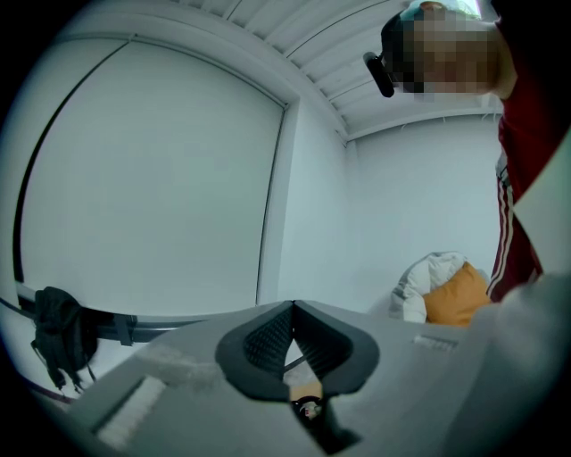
1. Point (x=373, y=158) — depth, in centimetres?
148.3
2. Pick the nearer of point (x=402, y=202) and point (x=198, y=250).
point (x=198, y=250)
3. How far off is point (x=351, y=305) from point (x=198, y=250), in centimetres?
163.1
4. I'd like to know which is nearer the camera: point (x=351, y=305) or point (x=204, y=176).
point (x=204, y=176)
5. Estimate how far from the lens point (x=340, y=154) is. (Unit: centimetres)
157.5
6. Point (x=267, y=126) is how far from the camera, in centimetres?
101.9
7. What distance separates point (x=267, y=126) from point (x=340, y=154), in centimetres?
103.8
